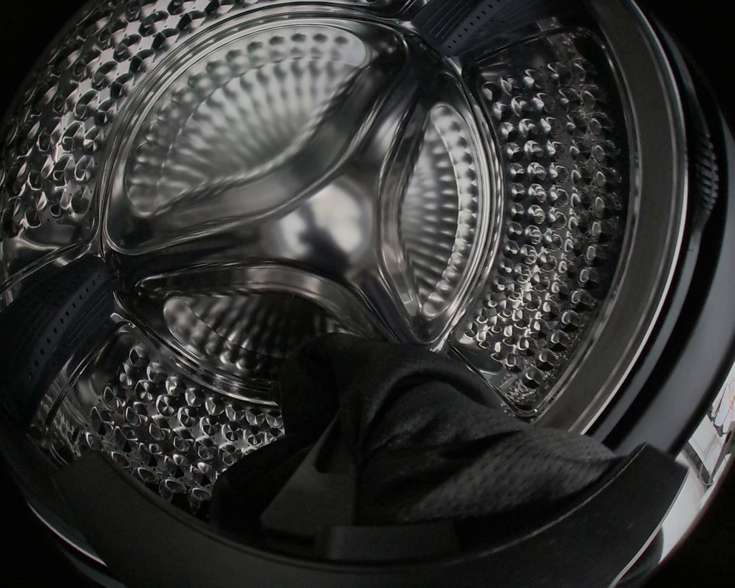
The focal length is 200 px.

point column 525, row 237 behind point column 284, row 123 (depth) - 0.094 m
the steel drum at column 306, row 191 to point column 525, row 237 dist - 0.272 m
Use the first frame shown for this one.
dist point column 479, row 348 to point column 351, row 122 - 0.315 m
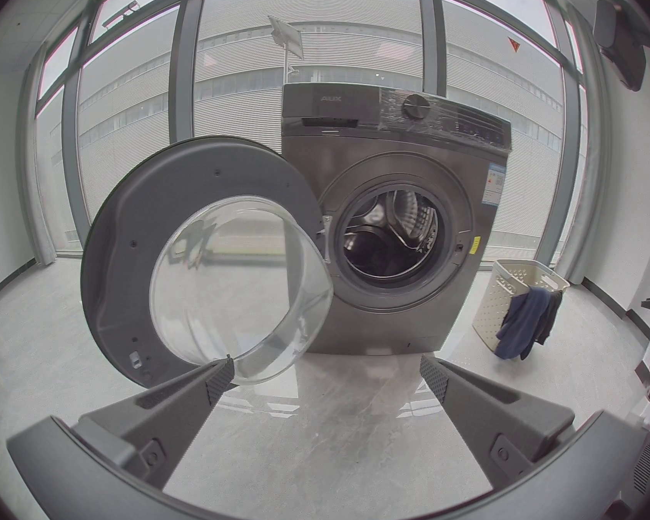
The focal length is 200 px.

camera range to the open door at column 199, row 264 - 0.237 m
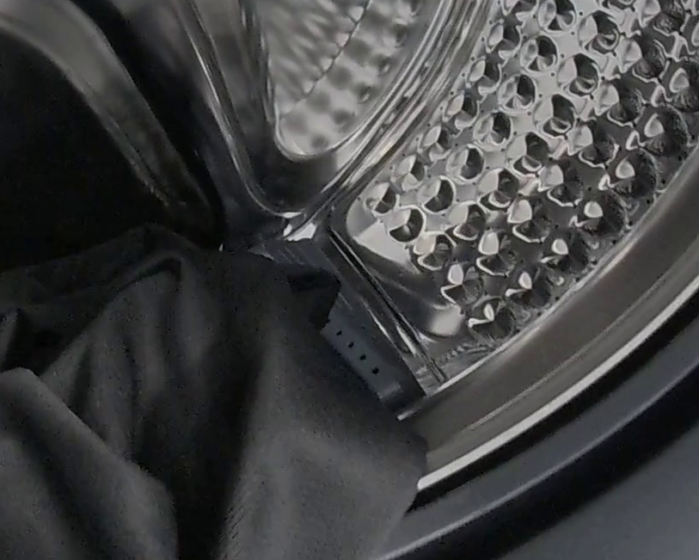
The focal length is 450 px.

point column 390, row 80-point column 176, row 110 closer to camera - Point column 176, row 110
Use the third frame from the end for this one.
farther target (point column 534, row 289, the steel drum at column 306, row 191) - Point column 534, row 289
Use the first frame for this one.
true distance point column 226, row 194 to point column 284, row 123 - 0.075 m
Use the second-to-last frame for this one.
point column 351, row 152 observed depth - 0.405 m
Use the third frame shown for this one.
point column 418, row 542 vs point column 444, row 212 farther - Point column 444, row 212
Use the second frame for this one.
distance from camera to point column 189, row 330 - 0.241 m
